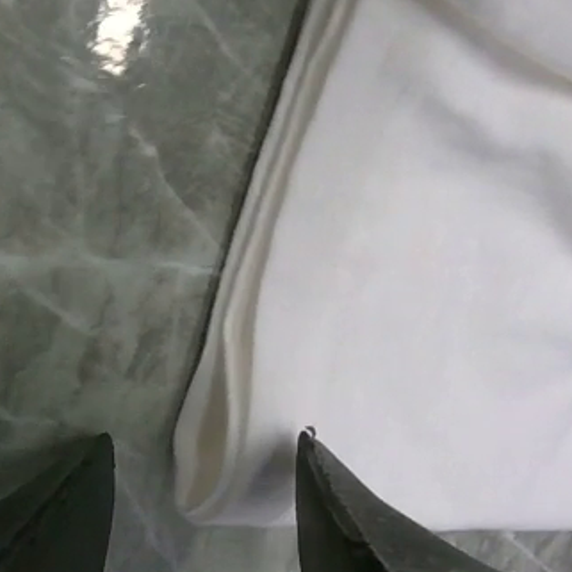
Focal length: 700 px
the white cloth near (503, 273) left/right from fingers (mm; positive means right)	77
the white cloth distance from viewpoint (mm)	181
